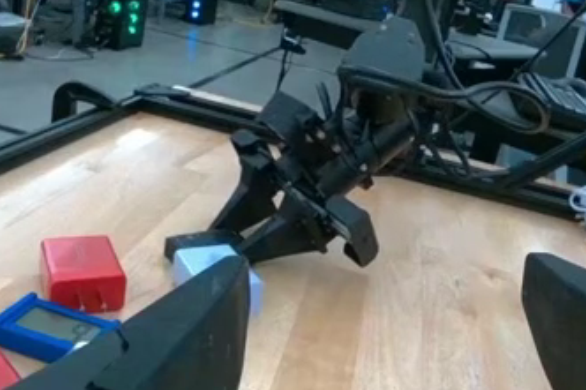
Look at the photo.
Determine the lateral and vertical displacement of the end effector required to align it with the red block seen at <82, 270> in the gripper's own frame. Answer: 17.1 centimetres left; 12.8 centimetres down.
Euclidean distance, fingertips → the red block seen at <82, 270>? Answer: 31.1 centimetres.
